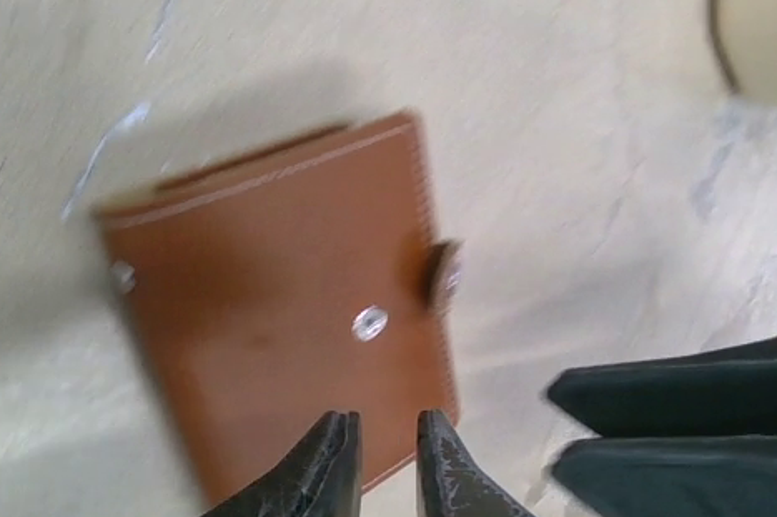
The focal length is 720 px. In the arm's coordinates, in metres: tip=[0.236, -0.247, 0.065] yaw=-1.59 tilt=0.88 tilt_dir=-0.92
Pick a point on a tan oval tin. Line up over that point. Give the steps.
Tan oval tin: pixel (774, 15)
Spot straight below the gripper: (272, 364)
Error right in the picture ≈ 0.234 m
Error up in the picture ≈ 0.092 m
Picture right, in the arm's axes = (cos(yaw), sin(yaw)) = (cos(-1.59), sin(-1.59)) = (-0.019, -1.000)
Picture up, in the arm's axes = (-sin(yaw), cos(yaw)) = (1.000, -0.019)
Move = error right * picture right + error up * picture up = 0.234 * (-0.019, -1.000) + 0.092 * (1.000, -0.019) = (0.088, -0.236) m
Target = tip + move = (0.236, -0.247) + (0.088, -0.236) = (0.324, -0.483) m
Length of the move = sqrt(0.088^2 + (-0.236)^2) = 0.252 m
Lined up before moving (within 0.02 m)? 0.252 >= 0.02, so no
